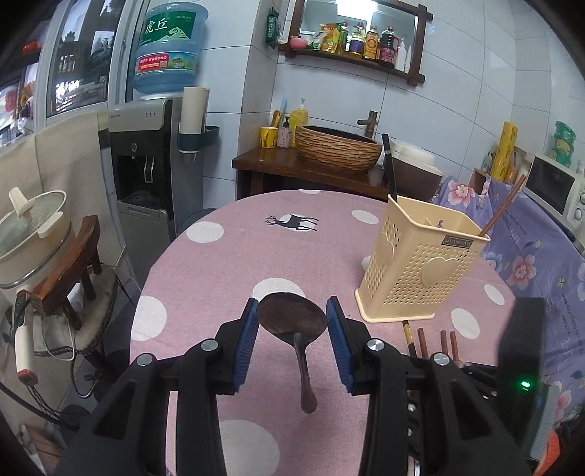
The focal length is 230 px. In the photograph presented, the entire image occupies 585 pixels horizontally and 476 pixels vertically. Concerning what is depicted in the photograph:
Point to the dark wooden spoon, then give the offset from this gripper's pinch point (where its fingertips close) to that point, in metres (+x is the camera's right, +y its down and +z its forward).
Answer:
(292, 318), offset (0.000, 0.007, -0.007)

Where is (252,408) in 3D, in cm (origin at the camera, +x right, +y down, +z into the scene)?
(-3.9, 15.6, 17.2)

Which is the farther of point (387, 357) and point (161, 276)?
point (161, 276)

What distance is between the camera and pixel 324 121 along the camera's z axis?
108.1cm

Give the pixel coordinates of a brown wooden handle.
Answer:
(504,205)

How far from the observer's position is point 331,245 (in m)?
0.416

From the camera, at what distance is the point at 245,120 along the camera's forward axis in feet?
2.708

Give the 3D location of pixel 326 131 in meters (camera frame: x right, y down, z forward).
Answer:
(0.166, -0.563, 1.006)

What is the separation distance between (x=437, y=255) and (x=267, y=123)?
1.171 meters

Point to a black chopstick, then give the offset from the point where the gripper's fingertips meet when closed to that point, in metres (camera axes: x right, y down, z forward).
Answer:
(390, 168), offset (0.111, -0.122, 0.097)

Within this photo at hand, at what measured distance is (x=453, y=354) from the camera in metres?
0.235

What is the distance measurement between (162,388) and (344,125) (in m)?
1.276

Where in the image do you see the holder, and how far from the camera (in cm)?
[417, 264], 21.8 cm

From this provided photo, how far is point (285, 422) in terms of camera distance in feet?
0.541

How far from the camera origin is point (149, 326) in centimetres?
21.9

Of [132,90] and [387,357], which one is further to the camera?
[132,90]

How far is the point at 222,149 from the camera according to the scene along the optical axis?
34.03 inches

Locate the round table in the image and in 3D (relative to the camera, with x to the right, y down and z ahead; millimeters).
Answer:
[227,264], at (-102, 28, 336)

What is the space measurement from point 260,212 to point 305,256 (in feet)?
0.544

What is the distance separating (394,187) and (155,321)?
0.326m

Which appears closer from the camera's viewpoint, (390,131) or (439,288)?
(439,288)

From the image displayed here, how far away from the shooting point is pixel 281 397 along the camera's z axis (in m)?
0.187
